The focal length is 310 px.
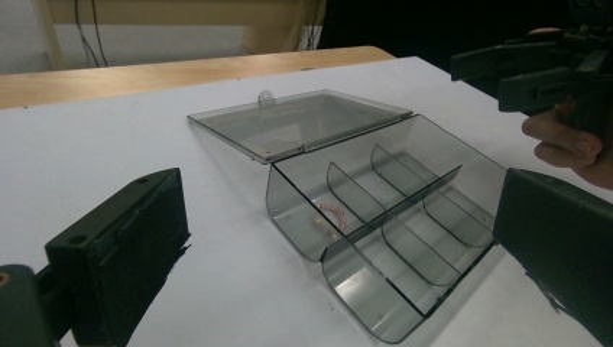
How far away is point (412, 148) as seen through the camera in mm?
321

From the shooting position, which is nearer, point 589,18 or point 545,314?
point 545,314

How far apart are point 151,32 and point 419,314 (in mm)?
2291

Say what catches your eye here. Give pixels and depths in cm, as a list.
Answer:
- box [391, 232]: 23.8 cm

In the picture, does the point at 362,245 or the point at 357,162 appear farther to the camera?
the point at 357,162

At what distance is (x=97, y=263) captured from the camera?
56mm

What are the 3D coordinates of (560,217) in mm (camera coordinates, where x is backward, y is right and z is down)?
(-74, 61, 11)

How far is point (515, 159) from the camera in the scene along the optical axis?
38.0 cm

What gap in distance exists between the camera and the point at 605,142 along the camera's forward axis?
0.848ft

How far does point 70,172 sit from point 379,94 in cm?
36.2

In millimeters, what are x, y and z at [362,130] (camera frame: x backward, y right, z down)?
(-259, 46, -35)

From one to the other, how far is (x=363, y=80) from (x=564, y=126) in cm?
25.6

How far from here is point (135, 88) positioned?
0.35m

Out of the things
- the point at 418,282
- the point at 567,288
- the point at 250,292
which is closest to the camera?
the point at 567,288

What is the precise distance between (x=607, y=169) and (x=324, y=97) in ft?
0.92

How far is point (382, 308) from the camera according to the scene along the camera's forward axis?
170 millimetres

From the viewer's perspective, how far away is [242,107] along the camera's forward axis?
0.33 m

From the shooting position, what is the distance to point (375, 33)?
50.02 inches
